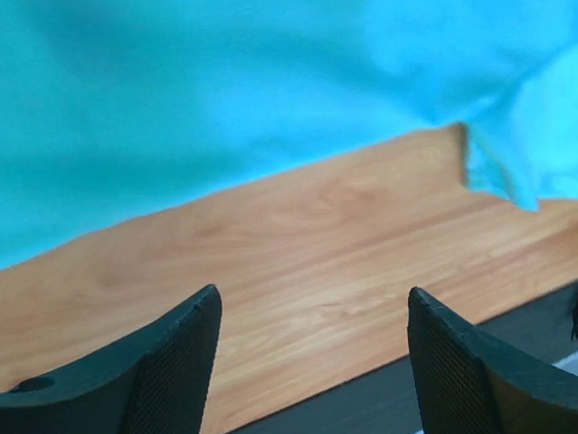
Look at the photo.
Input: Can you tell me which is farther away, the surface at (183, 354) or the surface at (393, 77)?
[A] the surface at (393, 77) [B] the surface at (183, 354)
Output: [A] the surface at (393, 77)
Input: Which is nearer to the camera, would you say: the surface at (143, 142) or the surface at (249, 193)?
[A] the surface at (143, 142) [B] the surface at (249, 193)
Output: [A] the surface at (143, 142)
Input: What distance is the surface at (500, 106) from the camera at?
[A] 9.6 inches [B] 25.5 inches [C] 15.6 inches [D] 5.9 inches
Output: [A] 9.6 inches
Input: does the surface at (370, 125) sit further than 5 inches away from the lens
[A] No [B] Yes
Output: [B] Yes
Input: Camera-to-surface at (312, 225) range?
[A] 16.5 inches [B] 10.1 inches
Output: [B] 10.1 inches
